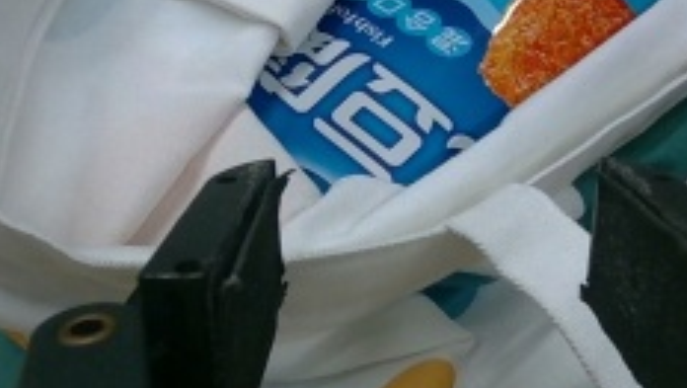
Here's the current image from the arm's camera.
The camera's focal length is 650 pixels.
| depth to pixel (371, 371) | 7.1 inches. |
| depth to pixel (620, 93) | 8.2 inches. |
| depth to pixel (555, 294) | 5.3 inches. |
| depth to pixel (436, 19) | 9.6 inches. |
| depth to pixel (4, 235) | 5.3 inches. |
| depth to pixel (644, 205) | 3.4 inches. |
